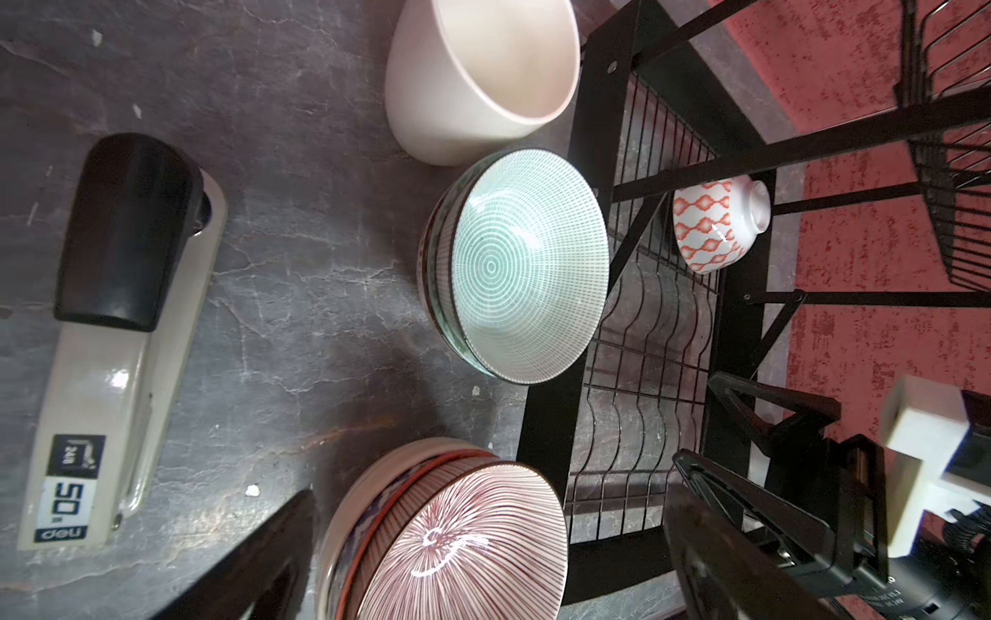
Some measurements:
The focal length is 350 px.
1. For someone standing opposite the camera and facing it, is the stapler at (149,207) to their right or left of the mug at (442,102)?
Right
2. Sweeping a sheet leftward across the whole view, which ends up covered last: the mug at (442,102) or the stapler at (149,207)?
The stapler
